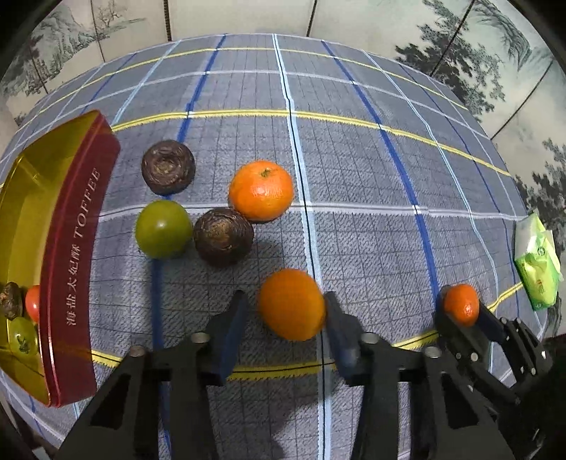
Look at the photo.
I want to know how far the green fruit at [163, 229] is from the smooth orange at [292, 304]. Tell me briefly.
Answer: Close to 7.9 cm.
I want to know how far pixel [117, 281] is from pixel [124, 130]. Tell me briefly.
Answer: Close to 16.3 cm.
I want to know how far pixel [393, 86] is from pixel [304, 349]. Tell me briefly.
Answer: Close to 40.8 cm.
